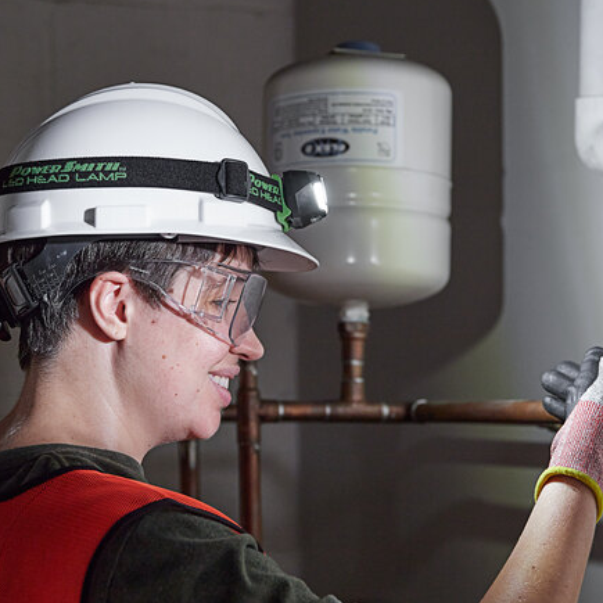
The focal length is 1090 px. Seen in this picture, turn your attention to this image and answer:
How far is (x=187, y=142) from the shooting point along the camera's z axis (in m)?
1.03

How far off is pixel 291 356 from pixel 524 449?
0.78m

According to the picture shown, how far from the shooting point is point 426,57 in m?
2.21

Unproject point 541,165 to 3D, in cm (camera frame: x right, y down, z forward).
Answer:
(41, -23, 187)

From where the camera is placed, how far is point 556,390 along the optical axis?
1.28 meters

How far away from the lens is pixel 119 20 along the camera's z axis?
2.45 m

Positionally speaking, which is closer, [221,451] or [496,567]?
[496,567]

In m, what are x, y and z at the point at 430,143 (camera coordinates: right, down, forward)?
(0.21, -0.26, 1.80)

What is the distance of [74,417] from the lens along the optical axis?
36.9 inches

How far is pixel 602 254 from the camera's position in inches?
67.3

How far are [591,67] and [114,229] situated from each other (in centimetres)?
93

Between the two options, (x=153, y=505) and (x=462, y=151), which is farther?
(x=462, y=151)

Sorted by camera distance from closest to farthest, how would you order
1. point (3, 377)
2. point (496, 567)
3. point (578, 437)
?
point (578, 437) < point (496, 567) < point (3, 377)

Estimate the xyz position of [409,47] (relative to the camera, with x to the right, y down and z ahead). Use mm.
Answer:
(222, -521, 2250)

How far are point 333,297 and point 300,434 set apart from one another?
754 mm

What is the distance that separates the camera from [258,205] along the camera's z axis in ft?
3.57

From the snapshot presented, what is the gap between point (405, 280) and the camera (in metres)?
1.81

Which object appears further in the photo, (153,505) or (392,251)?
(392,251)

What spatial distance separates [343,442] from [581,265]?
0.85 m

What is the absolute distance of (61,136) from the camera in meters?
1.02

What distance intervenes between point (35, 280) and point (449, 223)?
1.15 m

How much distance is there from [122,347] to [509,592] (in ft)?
1.27

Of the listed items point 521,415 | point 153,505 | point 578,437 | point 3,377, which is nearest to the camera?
point 153,505
